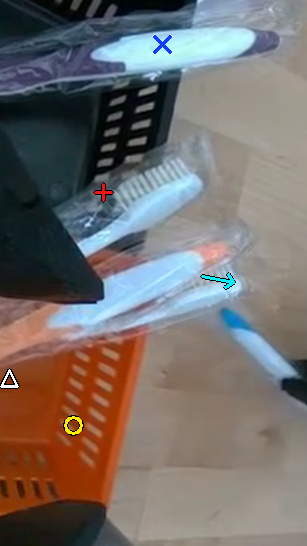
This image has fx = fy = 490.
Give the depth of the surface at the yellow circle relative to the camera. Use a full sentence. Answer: The z-distance from the camera to the surface at the yellow circle is 22.5 centimetres.
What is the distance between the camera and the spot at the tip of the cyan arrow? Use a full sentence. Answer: Relative to the camera, the spot at the tip of the cyan arrow sits at a depth of 19.2 centimetres.
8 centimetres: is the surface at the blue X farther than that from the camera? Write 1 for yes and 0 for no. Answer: 1
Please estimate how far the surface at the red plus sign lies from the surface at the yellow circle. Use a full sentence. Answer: distance from the surface at the red plus sign to the surface at the yellow circle is roughly 11.0 centimetres
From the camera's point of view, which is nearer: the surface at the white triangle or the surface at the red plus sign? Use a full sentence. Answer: Between the surface at the white triangle and the surface at the red plus sign, the one that comes first in depth is the surface at the red plus sign.
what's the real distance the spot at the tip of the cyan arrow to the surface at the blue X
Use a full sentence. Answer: Going straight from the spot at the tip of the cyan arrow to the surface at the blue X covers 8.9 centimetres.
